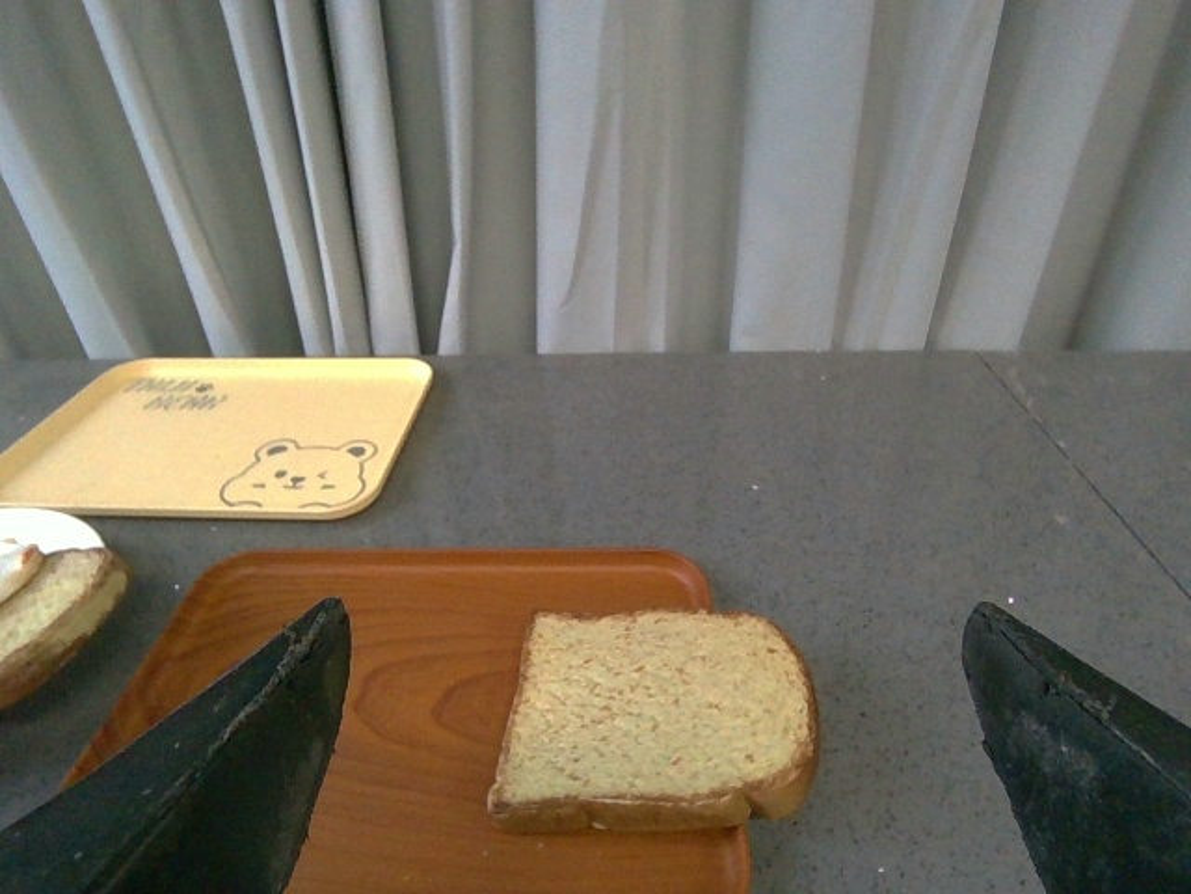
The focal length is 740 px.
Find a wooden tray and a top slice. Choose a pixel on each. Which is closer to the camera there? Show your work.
Wooden tray: at (440, 619), depth ≈ 42.7 cm
Top slice: at (655, 717), depth ≈ 34.1 cm
Compare the depths: 34.1 < 42.7
Answer: top slice
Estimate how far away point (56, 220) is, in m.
0.638
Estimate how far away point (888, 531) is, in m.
0.489
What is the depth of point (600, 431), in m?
0.597
